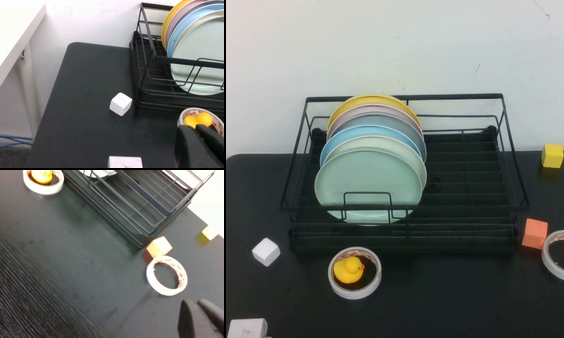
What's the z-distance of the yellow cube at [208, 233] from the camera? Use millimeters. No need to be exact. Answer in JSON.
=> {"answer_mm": 627}
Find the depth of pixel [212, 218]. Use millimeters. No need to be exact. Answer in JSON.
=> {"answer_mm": 674}
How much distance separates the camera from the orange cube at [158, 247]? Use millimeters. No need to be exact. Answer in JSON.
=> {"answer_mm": 500}
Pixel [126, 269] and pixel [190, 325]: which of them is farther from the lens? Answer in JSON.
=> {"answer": "pixel [126, 269]"}
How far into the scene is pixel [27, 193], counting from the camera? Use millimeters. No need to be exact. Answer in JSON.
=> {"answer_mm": 494}
